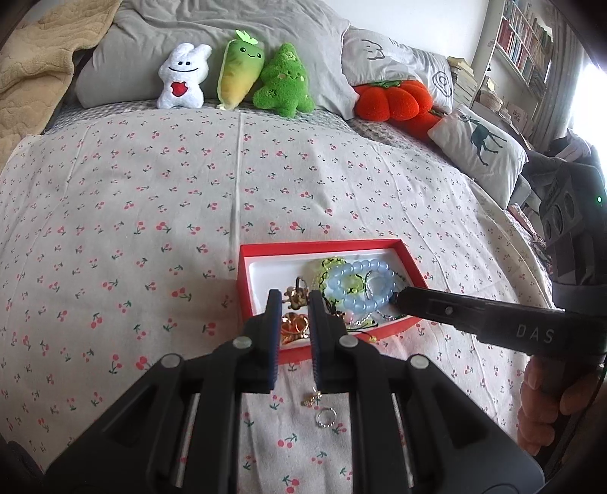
point (x=454, y=285) observed depth - 30 cm.
d(point (x=313, y=180), point (x=454, y=285)) - 28 cm.
sensor-to-point (x=338, y=230) distance - 29 cm.
true distance point (x=125, y=269) to point (x=338, y=230) - 25 cm.
greater camera distance (point (x=313, y=180), point (x=204, y=245)) - Point (x=313, y=180).
